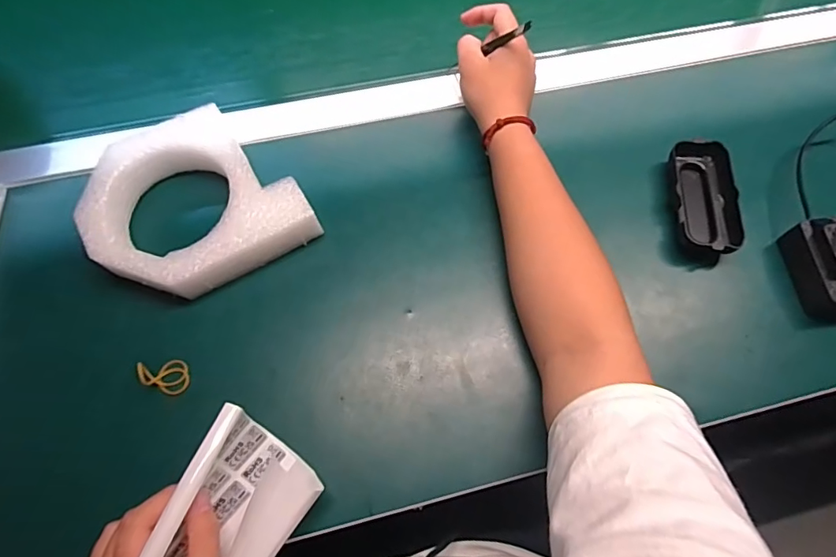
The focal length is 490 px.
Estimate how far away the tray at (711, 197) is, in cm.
44.4
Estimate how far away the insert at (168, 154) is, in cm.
42.4
